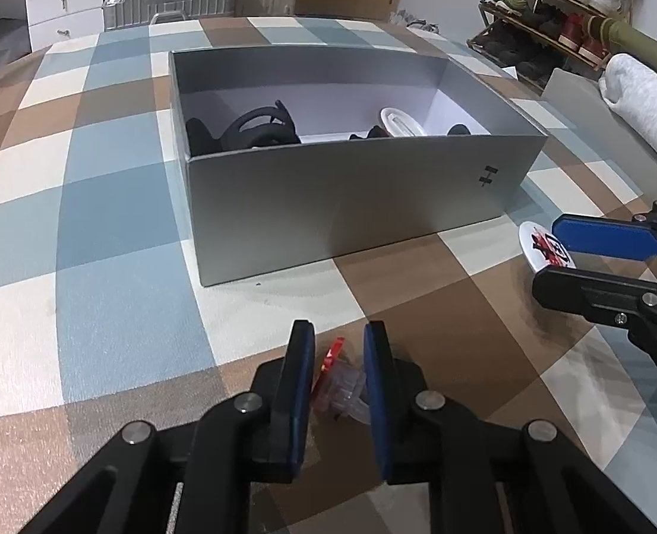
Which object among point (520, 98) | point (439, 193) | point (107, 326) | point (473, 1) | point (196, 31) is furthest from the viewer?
point (473, 1)

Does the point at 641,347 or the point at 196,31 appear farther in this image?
the point at 196,31

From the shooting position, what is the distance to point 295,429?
0.076 metres

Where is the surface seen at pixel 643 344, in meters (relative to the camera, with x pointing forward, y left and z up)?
(0.090, -0.108, -0.029)

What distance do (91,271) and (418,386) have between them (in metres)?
0.140

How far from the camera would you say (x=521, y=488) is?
0.199 feet

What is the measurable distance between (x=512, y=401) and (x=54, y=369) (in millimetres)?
188

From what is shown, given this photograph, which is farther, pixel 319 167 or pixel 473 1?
pixel 473 1

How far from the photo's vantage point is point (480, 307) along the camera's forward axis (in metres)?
0.167

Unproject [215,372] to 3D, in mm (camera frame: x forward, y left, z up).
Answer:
(126, 41, -39)

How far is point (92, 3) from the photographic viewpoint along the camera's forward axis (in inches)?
35.60

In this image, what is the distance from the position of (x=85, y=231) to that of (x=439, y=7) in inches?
89.63

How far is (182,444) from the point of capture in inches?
2.88

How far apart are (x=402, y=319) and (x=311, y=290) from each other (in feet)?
0.135

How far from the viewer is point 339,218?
146 millimetres

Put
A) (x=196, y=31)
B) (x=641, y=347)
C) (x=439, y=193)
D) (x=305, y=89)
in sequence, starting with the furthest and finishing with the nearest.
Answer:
(x=196, y=31), (x=305, y=89), (x=439, y=193), (x=641, y=347)

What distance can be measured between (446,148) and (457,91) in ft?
0.362

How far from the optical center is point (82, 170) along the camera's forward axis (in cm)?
17.3

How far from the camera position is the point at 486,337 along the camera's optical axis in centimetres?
15.7

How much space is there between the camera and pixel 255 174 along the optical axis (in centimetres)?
11.0

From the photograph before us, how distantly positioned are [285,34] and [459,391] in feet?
1.312

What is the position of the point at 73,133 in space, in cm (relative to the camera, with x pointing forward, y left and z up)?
(19.3, 17.5, 8.7)

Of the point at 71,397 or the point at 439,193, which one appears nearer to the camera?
the point at 71,397
